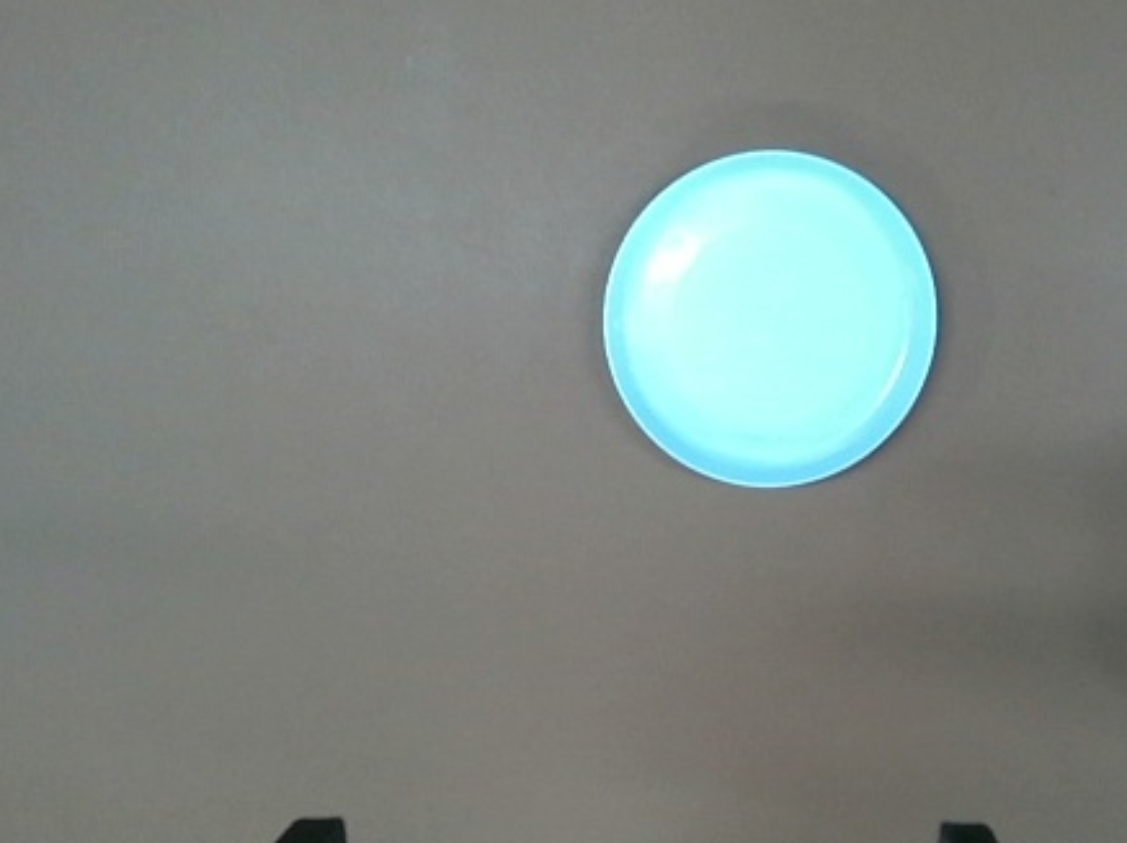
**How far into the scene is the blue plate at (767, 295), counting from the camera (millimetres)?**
566 mm

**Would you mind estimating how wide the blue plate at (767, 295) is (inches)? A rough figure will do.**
7 in

